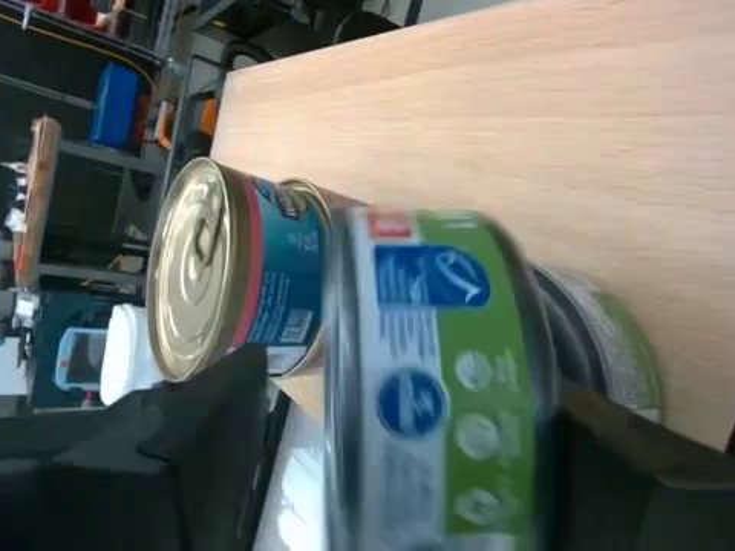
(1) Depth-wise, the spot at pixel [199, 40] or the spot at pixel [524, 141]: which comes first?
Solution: the spot at pixel [524, 141]
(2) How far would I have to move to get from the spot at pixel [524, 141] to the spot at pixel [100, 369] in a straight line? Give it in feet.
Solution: approx. 8.7 feet
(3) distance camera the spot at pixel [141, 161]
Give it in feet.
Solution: approx. 7.9 feet
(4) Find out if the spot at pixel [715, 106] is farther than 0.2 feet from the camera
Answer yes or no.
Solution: yes
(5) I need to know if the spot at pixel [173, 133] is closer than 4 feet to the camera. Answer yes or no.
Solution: no
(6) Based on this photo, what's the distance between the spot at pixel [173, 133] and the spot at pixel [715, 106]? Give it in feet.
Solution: approx. 6.6 feet
